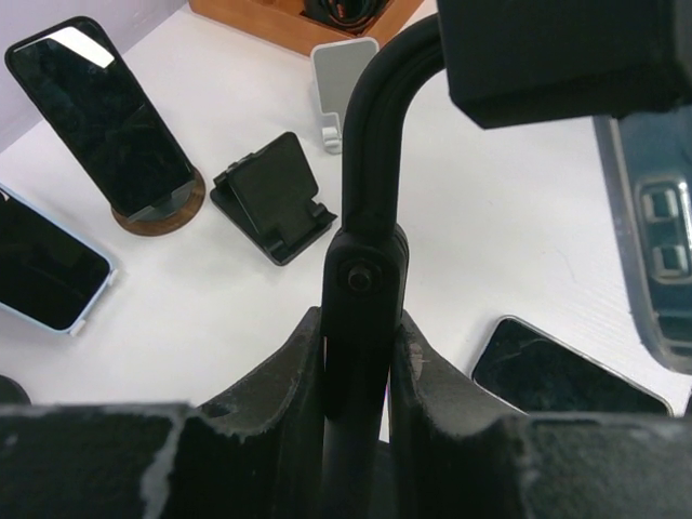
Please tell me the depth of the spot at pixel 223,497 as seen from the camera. 4.8 cm.
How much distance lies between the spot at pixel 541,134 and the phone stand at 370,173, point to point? 45.9 cm.
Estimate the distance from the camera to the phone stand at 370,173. 10.1 cm.
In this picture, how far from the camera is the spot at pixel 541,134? 49.5 cm.
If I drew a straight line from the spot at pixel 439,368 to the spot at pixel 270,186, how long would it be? 31.1 cm.
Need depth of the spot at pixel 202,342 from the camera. 40.3 cm.
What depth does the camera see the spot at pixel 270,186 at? 38.4 cm.
